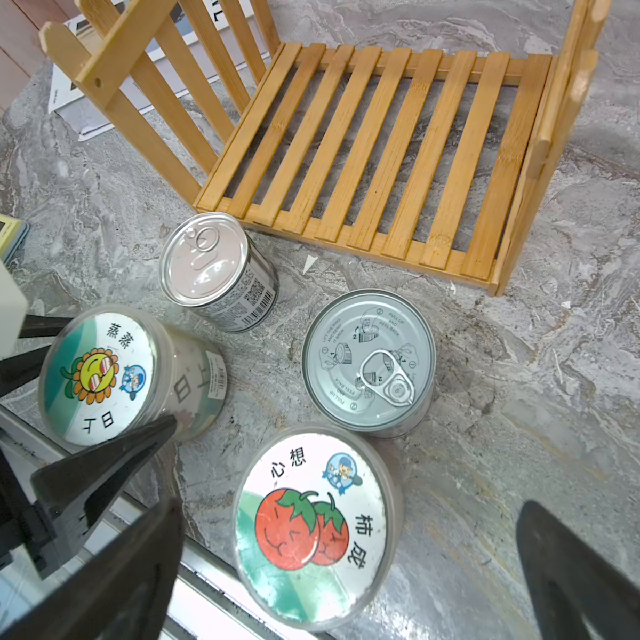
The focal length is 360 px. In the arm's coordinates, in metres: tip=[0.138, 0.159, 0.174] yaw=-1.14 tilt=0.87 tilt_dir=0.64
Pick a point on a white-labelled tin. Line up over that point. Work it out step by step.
White-labelled tin: pixel (217, 276)
Spot straight below the gripper: (390, 499)
Gap right in the image ≈ -0.128 m
Gap up in the image ≈ 0.135 m
Image right, in the arm's axes = (cos(yaw), sin(yaw)) = (cos(-1.14), sin(-1.14)) = (0.418, -0.909)
Image up, in the arm's axes = (-sin(yaw), cos(yaw)) = (0.909, 0.418)
Move = gap right × image right + gap up × image up = -0.128 × (0.418, -0.909) + 0.135 × (0.909, 0.418) = (0.069, 0.173) m
New position = tip + move = (0.138, 0.159) + (0.069, 0.173) = (0.207, 0.332) m
Length of the move = √(0.069² + 0.173²) = 0.186 m
Lined up before the move (within 0.02 m)? 0.186 ≥ 0.02, so no
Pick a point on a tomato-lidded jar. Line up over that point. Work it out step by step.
Tomato-lidded jar: pixel (317, 503)
Spot straight below the gripper: (390, 499)
Gap right in the image ≈ -0.036 m
Gap up in the image ≈ -0.003 m
Image right, in the arm's axes = (cos(yaw), sin(yaw)) = (cos(-1.14), sin(-1.14)) = (0.418, -0.909)
Image up, in the arm's axes = (-sin(yaw), cos(yaw)) = (0.909, 0.418)
Move = gap right × image right + gap up × image up = -0.036 × (0.418, -0.909) + (-0.003) × (0.909, 0.418) = (-0.018, 0.031) m
New position = tip + move = (0.138, 0.159) + (-0.018, 0.031) = (0.120, 0.190) m
Length of the move = √((-0.018)² + 0.031²) = 0.036 m
Lined up before the move (within 0.02 m)? 0.036 ≥ 0.02, so no
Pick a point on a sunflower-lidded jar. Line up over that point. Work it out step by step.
Sunflower-lidded jar: pixel (125, 369)
Spot straight below the gripper: (390, 499)
Gap right in the image ≈ -0.159 m
Gap up in the image ≈ 0.062 m
Image right, in the arm's axes = (cos(yaw), sin(yaw)) = (cos(-1.14), sin(-1.14)) = (0.418, -0.909)
Image up, in the arm's axes = (-sin(yaw), cos(yaw)) = (0.909, 0.418)
Move = gap right × image right + gap up × image up = -0.159 × (0.418, -0.909) + 0.062 × (0.909, 0.418) = (-0.010, 0.170) m
New position = tip + move = (0.138, 0.159) + (-0.010, 0.170) = (0.128, 0.329) m
Length of the move = √((-0.010)² + 0.170²) = 0.170 m
Lined up before the move (within 0.02 m)? 0.170 ≥ 0.02, so no
